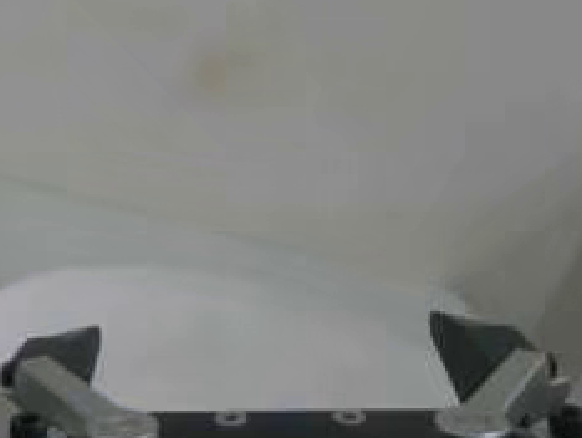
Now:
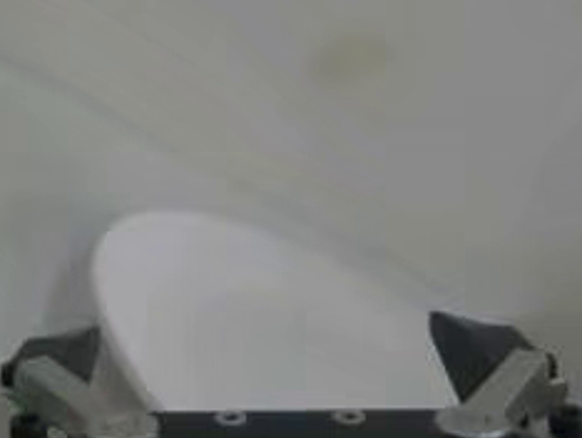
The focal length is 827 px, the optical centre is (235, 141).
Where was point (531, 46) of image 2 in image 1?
[393, 13]
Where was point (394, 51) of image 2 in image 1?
[262, 50]
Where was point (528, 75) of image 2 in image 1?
[399, 42]
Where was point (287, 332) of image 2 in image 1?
[183, 363]
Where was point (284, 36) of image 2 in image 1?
[152, 61]
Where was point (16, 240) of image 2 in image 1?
out of view
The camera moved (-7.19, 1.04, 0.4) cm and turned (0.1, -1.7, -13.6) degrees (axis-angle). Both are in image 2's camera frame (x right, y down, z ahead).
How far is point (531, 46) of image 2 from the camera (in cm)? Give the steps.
In image 1: (393, 13)
Lens distortion: small
Corrected for the turn = (393, 13) rotated by (-0.1, 1.7, 13.6) degrees = (444, 58)
Disparity in x = 444 - 531 = -87 px
Pixels from centre = 444 - 235 = 209 px
Depth = (focal length * move right - pixels from centre * move ahead) / disparity = (827 * (-7.19) - 209 * 0.4) / (-87) = (-5946.13 - 83.6) / (-87) = -6029.73 / (-87) = 69.3 cm
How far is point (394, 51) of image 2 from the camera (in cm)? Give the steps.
In image 1: (262, 50)
Lens distortion: small
Corrected for the turn = (262, 50) rotated by (-0.1, 1.7, 13.6) degrees = (307, 63)
Disparity in x = 307 - 394 = -87 px
Pixels from centre = 307 - 235 = 72 px
Depth = (focal length * move right - pixels from centre * move ahead) / disparity = (827 * (-7.19) - 72 * 0.4) / (-87) = (-5946.13 - 28.8) / (-87) = -5974.93 / (-87) = 68.7 cm
